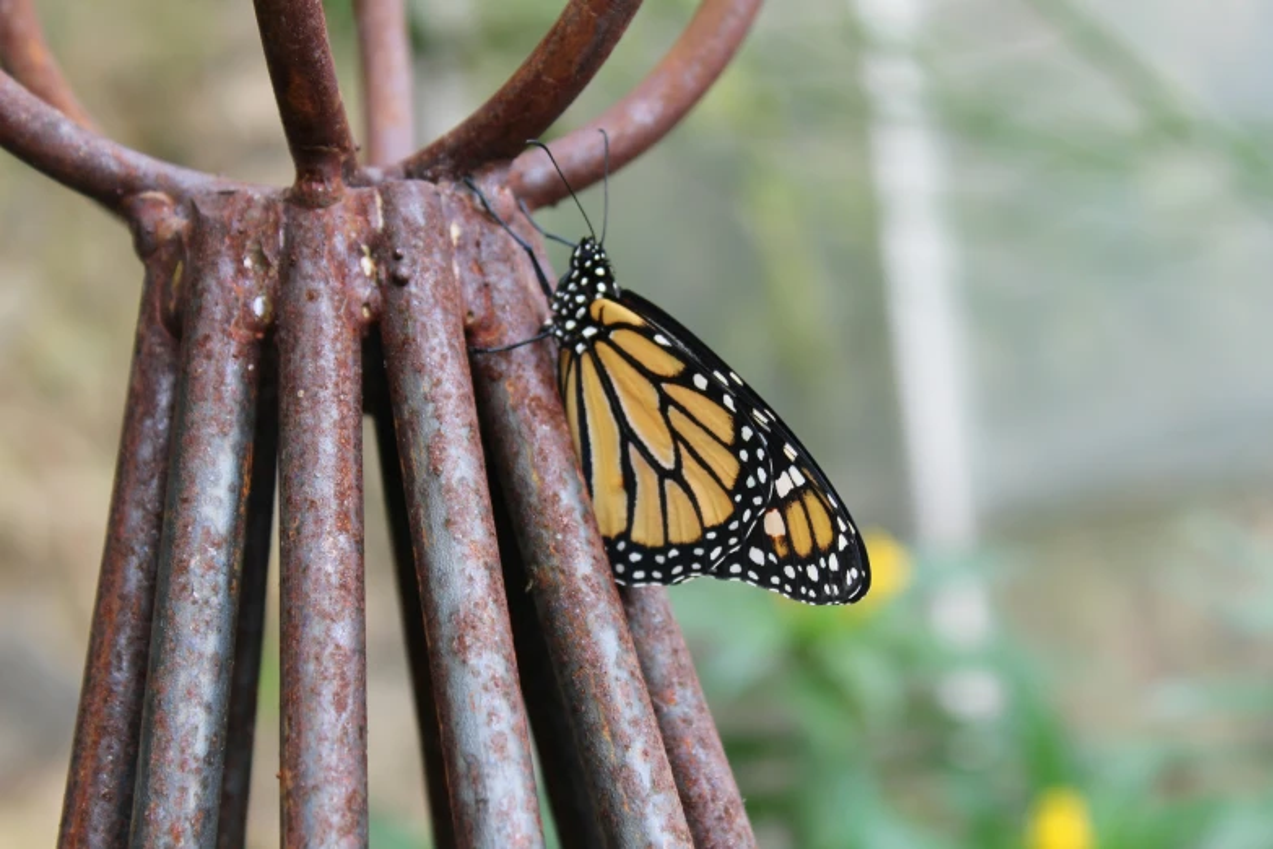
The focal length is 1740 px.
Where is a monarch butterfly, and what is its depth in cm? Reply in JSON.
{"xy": [685, 446], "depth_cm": 24.0}
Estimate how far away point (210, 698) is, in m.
0.174
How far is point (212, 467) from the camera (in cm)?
18.0
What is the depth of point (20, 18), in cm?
21.0
